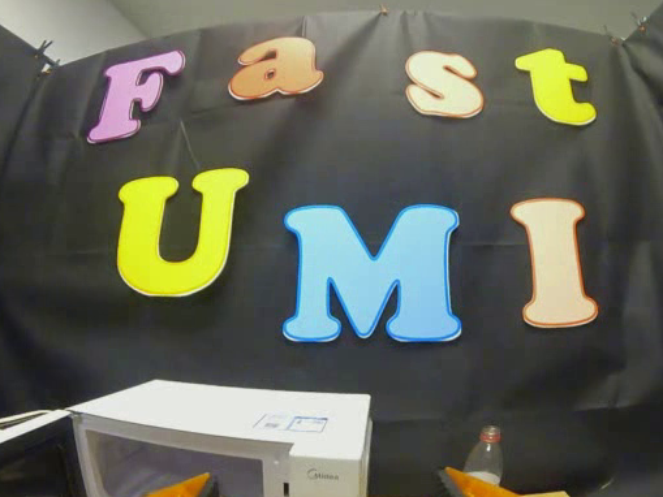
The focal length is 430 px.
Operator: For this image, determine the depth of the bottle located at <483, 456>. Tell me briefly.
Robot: I'd say 0.538 meters.
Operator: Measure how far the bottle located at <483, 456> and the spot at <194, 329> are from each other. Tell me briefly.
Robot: The distance is about 0.628 meters.
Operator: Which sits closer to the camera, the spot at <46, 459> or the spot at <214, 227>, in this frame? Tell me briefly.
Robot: The spot at <46, 459> is closer.
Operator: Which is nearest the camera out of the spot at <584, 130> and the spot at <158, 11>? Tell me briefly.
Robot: The spot at <584, 130>, it seems.
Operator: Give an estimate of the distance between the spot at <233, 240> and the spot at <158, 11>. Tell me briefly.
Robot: approx 2.312 meters
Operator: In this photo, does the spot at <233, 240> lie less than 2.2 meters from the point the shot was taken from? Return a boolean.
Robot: true
